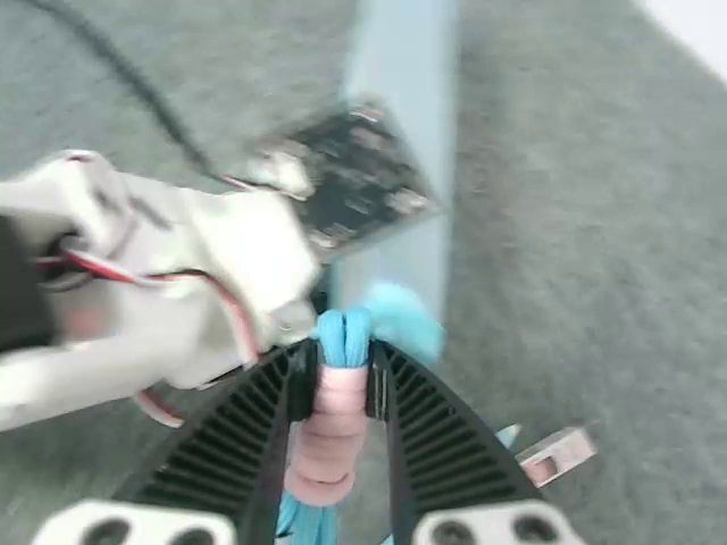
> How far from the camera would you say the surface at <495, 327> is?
12 in
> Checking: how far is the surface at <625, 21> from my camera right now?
15 in
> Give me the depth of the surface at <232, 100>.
13 in
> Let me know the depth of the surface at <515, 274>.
13 in
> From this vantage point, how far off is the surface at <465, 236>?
13 in
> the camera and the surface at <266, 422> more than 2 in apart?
yes
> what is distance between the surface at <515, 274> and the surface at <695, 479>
6 in
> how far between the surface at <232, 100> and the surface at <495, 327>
8 in
